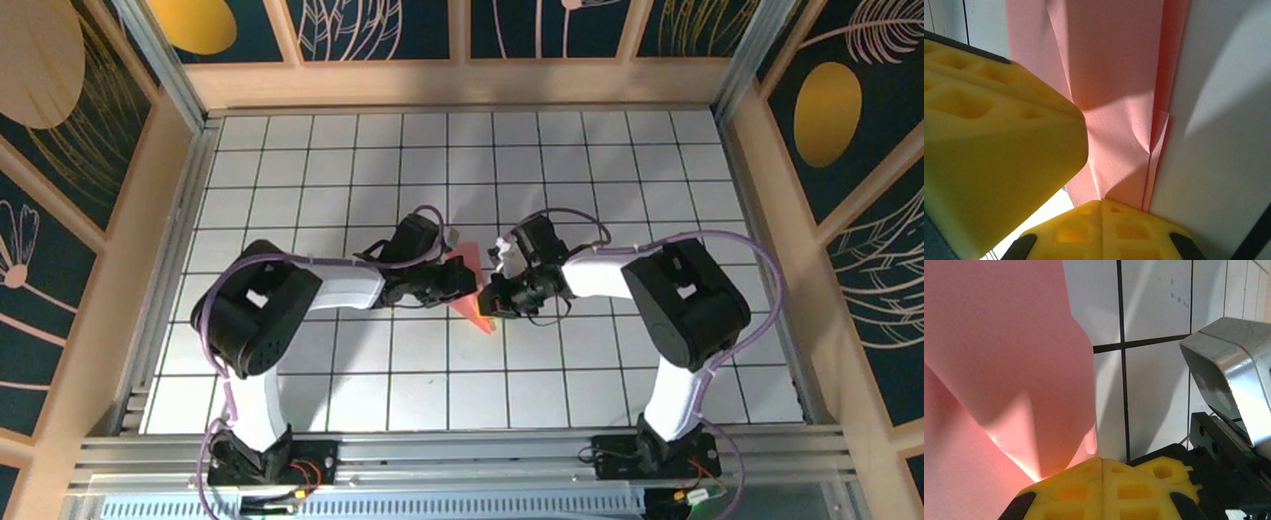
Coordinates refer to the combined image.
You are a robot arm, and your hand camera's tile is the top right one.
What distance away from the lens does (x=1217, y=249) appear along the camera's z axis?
6.2cm

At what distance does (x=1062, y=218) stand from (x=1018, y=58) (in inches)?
3.38

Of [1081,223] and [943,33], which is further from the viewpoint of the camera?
[943,33]

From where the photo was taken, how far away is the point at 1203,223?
63 mm

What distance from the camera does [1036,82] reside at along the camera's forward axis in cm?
6.8

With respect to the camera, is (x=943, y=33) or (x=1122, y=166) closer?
(x=1122, y=166)

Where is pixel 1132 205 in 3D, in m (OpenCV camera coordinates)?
(0.013, 0.028, 0.081)

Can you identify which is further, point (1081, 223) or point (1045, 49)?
point (1045, 49)

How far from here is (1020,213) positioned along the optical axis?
5.4 centimetres

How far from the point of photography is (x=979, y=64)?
0.07 m

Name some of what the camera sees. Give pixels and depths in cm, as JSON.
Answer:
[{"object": "large yellow block", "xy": [994, 125], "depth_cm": 4.4}]

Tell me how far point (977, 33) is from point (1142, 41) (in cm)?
13.5

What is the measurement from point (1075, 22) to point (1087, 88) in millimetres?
23

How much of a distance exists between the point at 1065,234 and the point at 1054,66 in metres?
0.07

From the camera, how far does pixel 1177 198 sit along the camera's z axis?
67 mm

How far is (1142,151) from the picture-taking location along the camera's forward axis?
2.82 inches

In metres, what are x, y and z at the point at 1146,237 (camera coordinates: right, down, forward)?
(0.016, 0.034, 0.069)

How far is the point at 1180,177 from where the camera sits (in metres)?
0.07
